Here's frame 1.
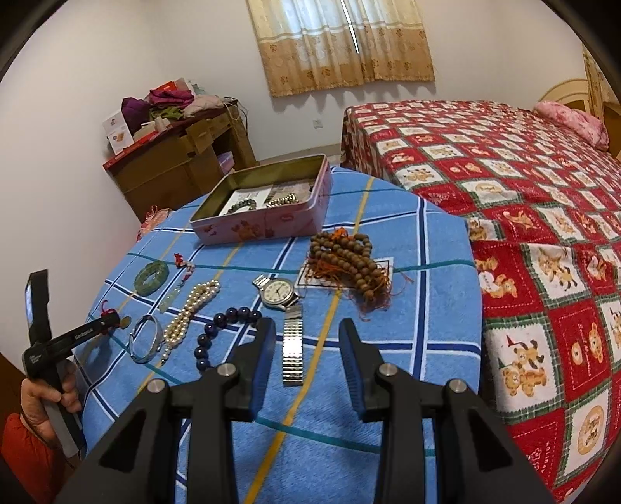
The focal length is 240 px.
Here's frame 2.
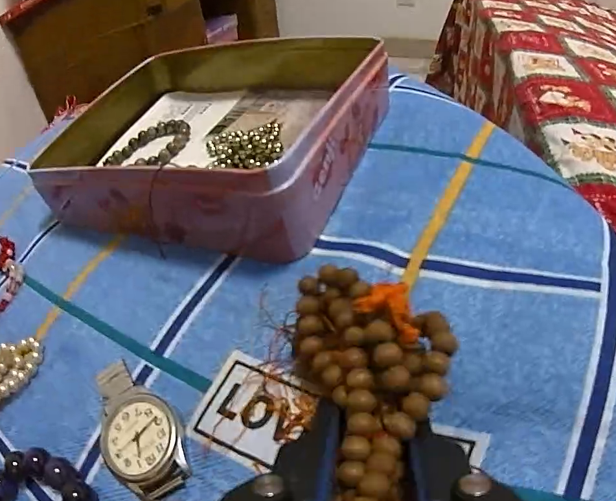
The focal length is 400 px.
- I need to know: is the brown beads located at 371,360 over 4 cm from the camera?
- yep
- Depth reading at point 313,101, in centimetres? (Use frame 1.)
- 177.9 cm
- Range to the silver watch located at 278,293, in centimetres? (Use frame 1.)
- 23.8 cm
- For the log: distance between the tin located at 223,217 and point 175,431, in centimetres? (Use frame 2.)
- 8.5 cm
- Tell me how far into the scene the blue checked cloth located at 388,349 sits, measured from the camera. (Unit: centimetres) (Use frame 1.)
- 16.0 cm
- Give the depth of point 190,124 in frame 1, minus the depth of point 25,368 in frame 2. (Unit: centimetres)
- 86.4 cm
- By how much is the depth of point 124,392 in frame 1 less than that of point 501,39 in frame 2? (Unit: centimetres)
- 27.3 cm
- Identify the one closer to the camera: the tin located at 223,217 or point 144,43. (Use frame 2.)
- the tin located at 223,217
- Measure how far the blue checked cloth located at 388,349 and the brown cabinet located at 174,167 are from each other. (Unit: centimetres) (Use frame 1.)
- 132.4 cm
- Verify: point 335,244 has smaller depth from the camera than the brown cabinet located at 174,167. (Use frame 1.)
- yep
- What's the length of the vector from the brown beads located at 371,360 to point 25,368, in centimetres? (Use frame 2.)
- 16.4 cm
